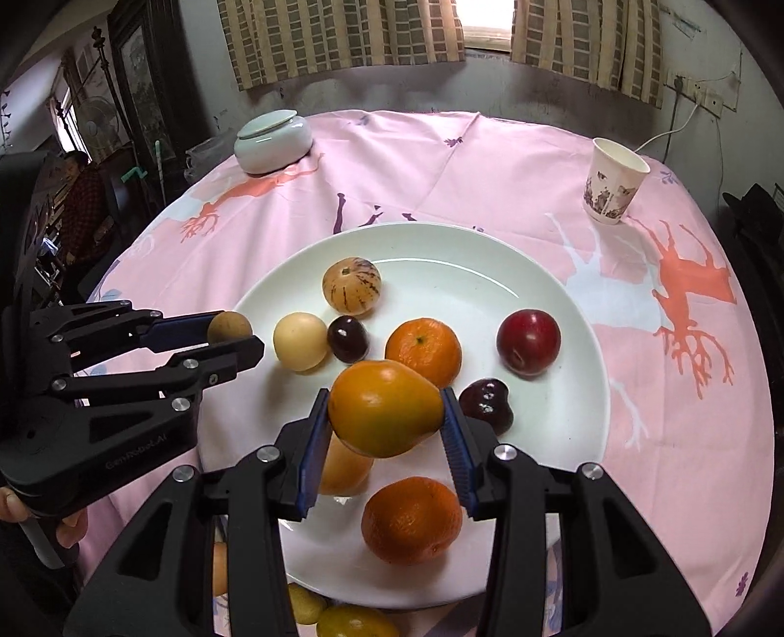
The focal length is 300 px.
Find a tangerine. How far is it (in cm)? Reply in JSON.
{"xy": [423, 351], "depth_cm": 16.1}
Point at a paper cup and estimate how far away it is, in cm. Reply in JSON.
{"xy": [613, 180], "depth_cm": 22.0}
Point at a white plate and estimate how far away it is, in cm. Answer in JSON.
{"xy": [564, 304], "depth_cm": 17.6}
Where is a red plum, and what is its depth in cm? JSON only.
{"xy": [528, 342], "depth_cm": 15.6}
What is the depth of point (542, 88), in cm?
63.9
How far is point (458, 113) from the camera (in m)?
0.460
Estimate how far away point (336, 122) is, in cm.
52.0
